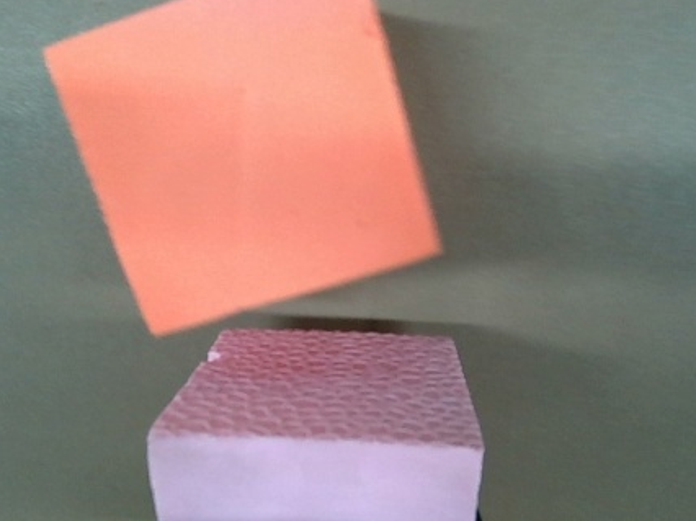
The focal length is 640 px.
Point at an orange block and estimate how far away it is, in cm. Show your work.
Position in the image: (236, 111)
Edges: (97, 195), (400, 95)
Size in pixels = √((400 - 97)² + (195 - 95)²) = 319 px
True size ≈ 6.1 cm
Distance = focal length · true size / size in pixels = 640 · 6.1 / 319 = 12.2 cm
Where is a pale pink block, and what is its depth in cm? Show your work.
Position in the image: (311, 451)
Edges: (154, 498), (476, 498)
Size in pixels = 476 - 154 = 322 px
True size ≈ 5.8 cm
Distance = focal length · true size / size in pixels = 640 · 5.8 / 322 = 11.5 cm
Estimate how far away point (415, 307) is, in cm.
18.9
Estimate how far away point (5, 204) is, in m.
0.184
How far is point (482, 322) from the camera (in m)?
0.189
